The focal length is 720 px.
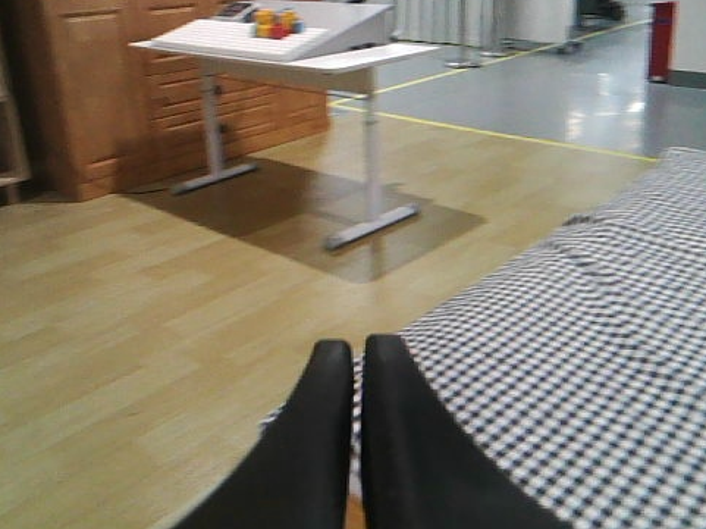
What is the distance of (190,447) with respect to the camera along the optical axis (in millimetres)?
1652

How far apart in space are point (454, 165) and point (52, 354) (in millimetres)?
2110

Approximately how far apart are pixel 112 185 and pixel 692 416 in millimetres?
2883

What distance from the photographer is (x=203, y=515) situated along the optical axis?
73 millimetres

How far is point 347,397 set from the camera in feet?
0.320

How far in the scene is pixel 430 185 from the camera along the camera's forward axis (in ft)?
10.639

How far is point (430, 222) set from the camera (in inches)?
111.71

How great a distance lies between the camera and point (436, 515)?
0.236 feet

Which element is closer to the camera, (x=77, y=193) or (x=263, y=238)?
(x=263, y=238)

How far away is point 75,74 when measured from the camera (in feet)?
9.840

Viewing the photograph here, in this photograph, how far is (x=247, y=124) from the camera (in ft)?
12.421

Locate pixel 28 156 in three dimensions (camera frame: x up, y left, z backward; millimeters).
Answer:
(501, 1499, -3364)

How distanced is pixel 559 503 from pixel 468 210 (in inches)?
88.65

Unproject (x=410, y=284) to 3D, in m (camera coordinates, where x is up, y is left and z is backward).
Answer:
(-0.064, -0.185, -2.347)

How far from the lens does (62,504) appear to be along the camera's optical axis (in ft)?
4.956

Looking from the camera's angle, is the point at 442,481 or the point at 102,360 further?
the point at 102,360

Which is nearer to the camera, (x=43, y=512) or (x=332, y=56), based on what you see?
(x=43, y=512)

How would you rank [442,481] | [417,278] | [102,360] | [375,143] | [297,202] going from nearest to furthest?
[442,481] < [102,360] < [417,278] < [375,143] < [297,202]

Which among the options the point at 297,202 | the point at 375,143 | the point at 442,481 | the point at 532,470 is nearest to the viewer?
the point at 442,481

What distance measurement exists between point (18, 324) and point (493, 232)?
1.632 meters

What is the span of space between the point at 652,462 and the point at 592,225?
71.7cm

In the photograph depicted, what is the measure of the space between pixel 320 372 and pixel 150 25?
3391mm

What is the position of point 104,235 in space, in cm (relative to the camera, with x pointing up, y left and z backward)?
(11.2, 95.6, -282.0)
